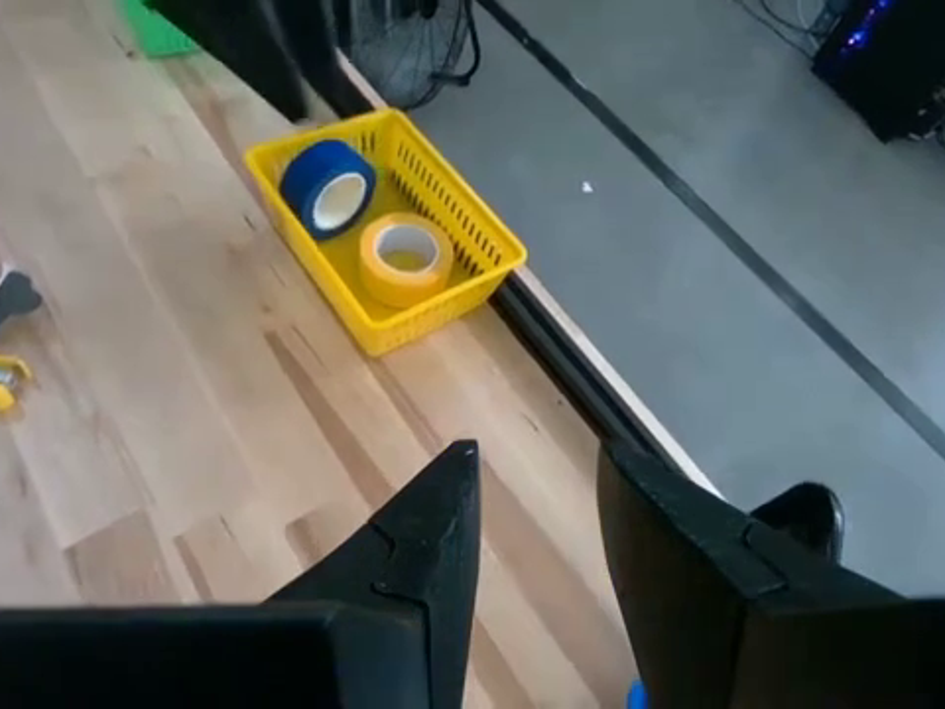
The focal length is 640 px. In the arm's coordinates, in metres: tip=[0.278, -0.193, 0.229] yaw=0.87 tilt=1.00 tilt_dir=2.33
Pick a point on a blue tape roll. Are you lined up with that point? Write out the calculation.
Blue tape roll: pixel (327, 188)
Going straight down, the gripper lands at: (420, 685)
Gap right in the picture ≈ -0.080 m
Gap up in the picture ≈ 0.261 m
Picture right, in the arm's axes = (cos(yaw), sin(yaw)) = (cos(0.87), sin(0.87)) = (0.645, 0.764)
Picture up, in the arm's axes = (-sin(yaw), cos(yaw)) = (-0.764, 0.645)
Move = gap right * picture right + gap up * picture up = -0.080 * (0.645, 0.764) + 0.261 * (-0.764, 0.645) = (-0.251, 0.107) m
Target = tip + move = (0.278, -0.193) + (-0.251, 0.107) = (0.027, -0.086) m
Distance to move = sqrt((-0.251)^2 + 0.107^2) = 0.273 m
Lined up (within 0.02 m)? 0.273 >= 0.02, so no
